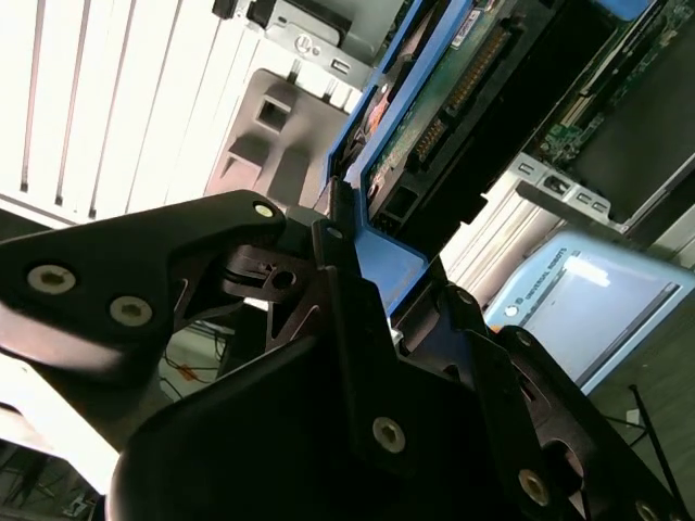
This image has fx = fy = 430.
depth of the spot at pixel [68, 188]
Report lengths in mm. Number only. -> 510
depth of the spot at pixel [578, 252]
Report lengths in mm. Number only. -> 499
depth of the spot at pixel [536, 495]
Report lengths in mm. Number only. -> 70
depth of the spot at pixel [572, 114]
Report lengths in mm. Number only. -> 422
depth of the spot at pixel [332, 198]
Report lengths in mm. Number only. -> 145
